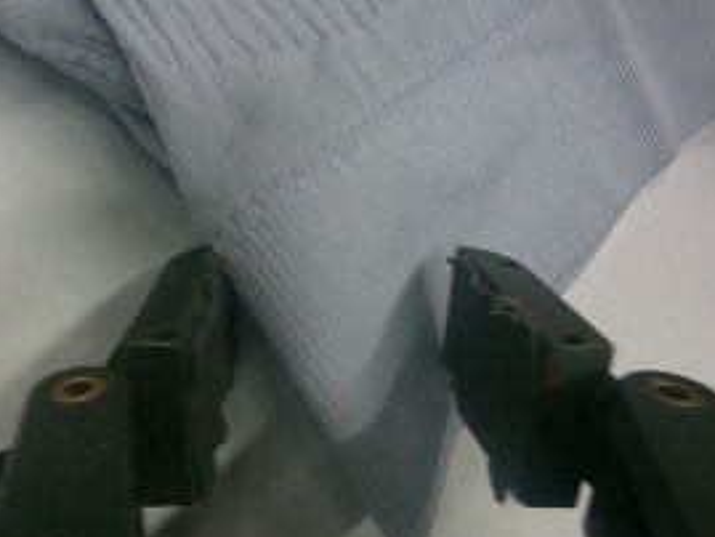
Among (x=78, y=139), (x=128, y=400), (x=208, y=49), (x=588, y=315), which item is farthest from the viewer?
(x=588, y=315)

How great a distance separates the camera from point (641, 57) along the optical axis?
16.9 cm

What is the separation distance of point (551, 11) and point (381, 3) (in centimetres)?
6.1

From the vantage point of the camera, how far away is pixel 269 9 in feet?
0.317

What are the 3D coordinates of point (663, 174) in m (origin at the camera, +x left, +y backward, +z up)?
(-0.085, -0.172, 0.026)

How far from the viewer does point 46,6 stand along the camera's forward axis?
8.5cm

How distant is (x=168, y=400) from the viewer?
6.8cm

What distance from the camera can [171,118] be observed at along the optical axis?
0.088m

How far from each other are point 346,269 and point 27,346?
0.059 metres

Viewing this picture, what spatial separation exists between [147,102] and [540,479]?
3.11 inches

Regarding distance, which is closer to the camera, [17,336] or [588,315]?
[17,336]

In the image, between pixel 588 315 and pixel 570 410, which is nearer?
pixel 570 410

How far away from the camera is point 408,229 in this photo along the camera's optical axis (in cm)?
10.4

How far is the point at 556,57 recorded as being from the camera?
0.147 meters

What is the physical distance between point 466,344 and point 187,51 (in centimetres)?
6.4

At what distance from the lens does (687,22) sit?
18.1 cm

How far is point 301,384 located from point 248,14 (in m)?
0.061

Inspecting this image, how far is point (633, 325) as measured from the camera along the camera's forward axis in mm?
147

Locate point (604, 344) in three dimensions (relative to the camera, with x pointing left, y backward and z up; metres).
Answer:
(-0.029, -0.073, -0.009)

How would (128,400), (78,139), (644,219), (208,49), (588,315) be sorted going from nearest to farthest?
1. (128,400)
2. (208,49)
3. (78,139)
4. (588,315)
5. (644,219)

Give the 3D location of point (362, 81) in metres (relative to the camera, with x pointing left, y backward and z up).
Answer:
(-0.001, -0.102, 0.033)

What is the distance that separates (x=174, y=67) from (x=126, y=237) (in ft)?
0.125
